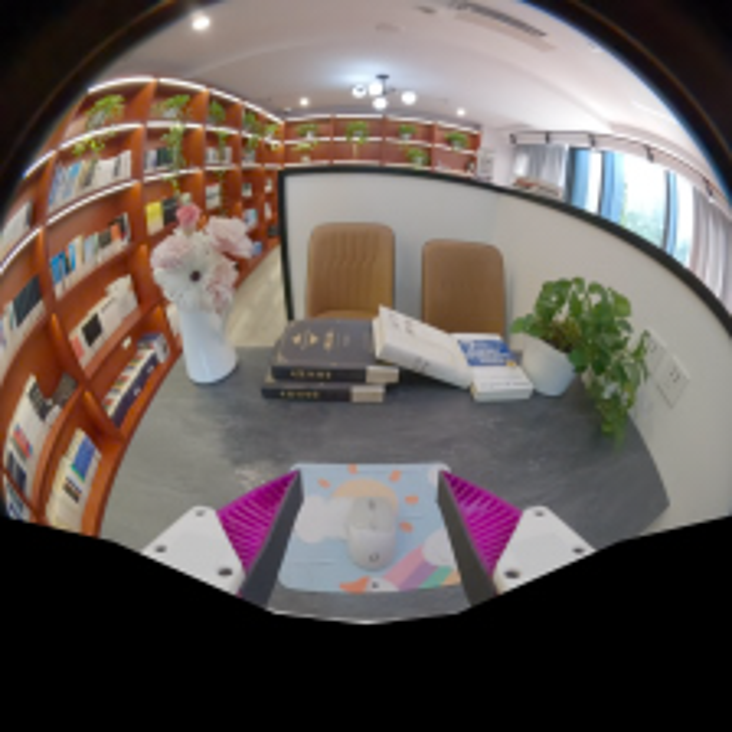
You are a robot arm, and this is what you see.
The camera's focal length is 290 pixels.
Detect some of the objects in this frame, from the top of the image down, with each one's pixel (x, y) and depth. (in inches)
1. green potted plant: [455, 142], 125.5 in
2. pink flower: [187, 217], 13.3 in
3. pink flower: [230, 236], 15.0 in
4. brown chair: [351, 266], 51.5 in
5. brown chair: [462, 282], 43.3 in
6. green potted plant: [573, 328], 18.9 in
7. white book: [403, 341], 21.1 in
8. dark hardcover book: [331, 351], 21.8 in
9. white vase: [207, 354], 21.0 in
10. white vase: [550, 370], 20.4 in
11. white book: [498, 377], 22.3 in
12. dark hardcover book: [289, 390], 20.7 in
13. white computer mouse: [370, 521], 12.8 in
14. colorful mouse pad: [315, 560], 12.0 in

